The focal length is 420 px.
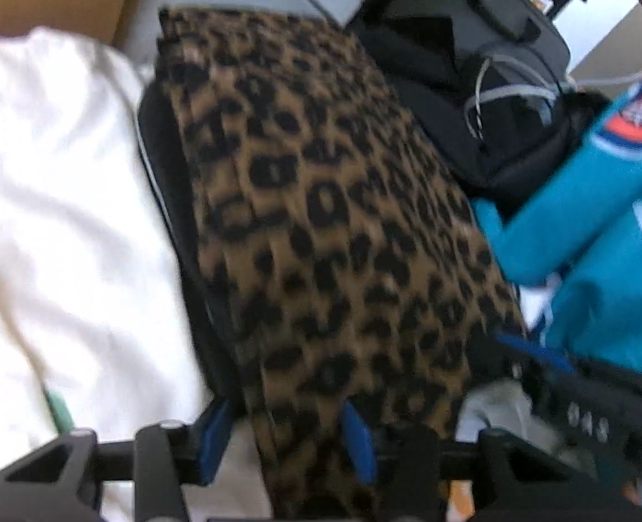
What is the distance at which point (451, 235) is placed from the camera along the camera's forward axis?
9.69 inches

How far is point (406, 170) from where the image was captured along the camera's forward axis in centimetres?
23.2

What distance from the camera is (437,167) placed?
0.280m

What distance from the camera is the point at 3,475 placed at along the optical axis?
57 mm

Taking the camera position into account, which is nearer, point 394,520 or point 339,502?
point 394,520

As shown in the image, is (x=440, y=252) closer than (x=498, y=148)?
Yes

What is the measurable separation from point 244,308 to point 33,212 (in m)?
0.119

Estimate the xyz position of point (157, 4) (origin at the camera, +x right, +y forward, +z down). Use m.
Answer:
(-0.119, 0.257, -0.203)

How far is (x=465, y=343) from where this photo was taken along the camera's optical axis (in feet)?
0.709

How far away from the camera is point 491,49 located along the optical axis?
53.9 centimetres

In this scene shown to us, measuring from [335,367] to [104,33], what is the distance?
28.7 centimetres

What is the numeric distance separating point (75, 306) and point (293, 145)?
119 millimetres

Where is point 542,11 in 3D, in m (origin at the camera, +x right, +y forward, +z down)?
(0.402, 0.565, -0.459)

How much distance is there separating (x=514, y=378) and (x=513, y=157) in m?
0.217

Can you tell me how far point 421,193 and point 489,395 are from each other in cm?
13.7

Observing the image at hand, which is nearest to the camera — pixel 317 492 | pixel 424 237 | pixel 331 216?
pixel 317 492

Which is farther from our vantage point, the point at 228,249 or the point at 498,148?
the point at 498,148

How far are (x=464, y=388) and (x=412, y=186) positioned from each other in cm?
11.7

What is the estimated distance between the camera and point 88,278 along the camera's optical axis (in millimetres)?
163

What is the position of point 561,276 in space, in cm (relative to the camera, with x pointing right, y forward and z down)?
(18.8, 28.4, 0.7)

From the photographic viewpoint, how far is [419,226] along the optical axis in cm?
21.3

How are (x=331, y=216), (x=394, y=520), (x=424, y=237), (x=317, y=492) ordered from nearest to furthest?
(x=394, y=520)
(x=317, y=492)
(x=331, y=216)
(x=424, y=237)

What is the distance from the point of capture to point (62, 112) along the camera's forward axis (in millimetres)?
195
